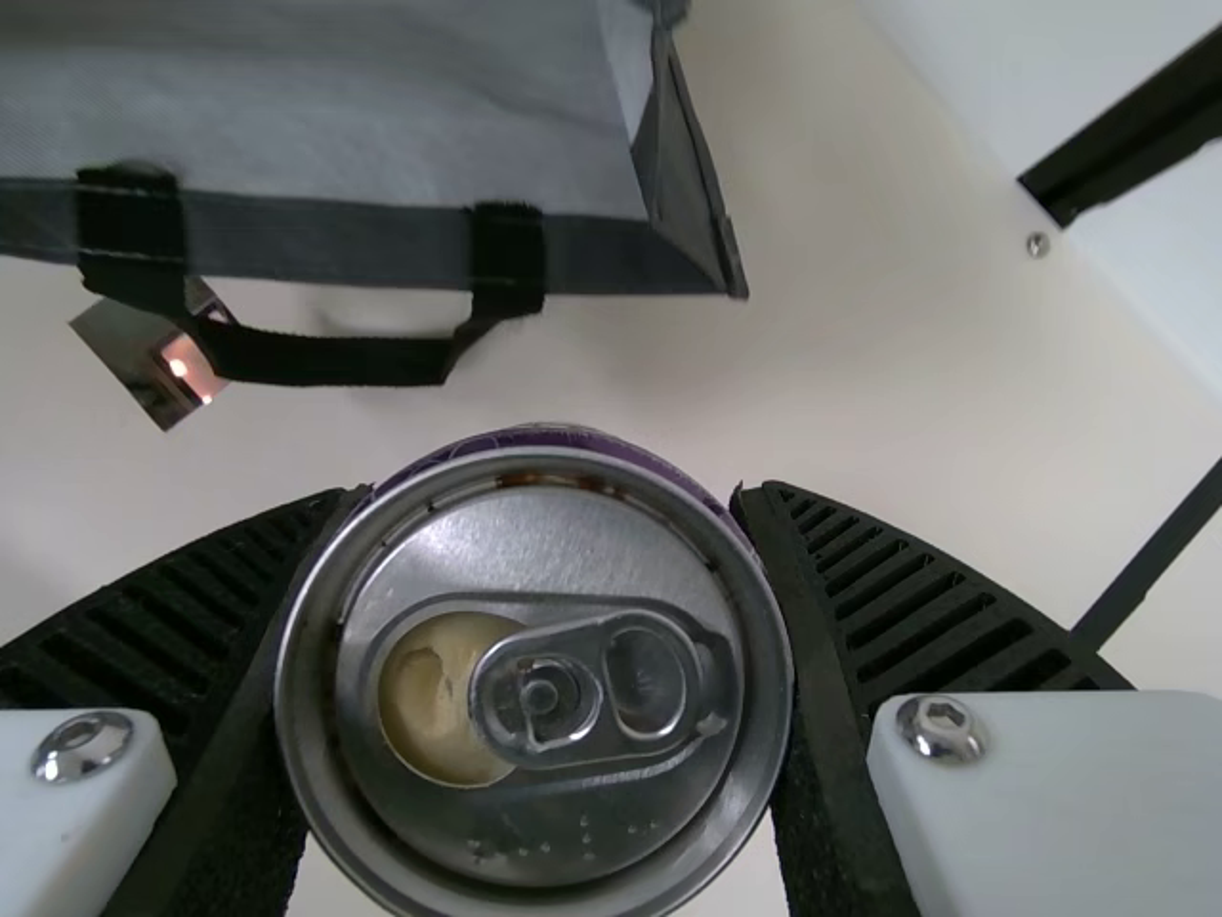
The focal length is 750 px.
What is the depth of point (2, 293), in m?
0.352
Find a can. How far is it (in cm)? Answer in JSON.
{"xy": [537, 669], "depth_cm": 8.1}
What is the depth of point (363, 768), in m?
0.082
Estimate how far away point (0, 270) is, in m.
0.354
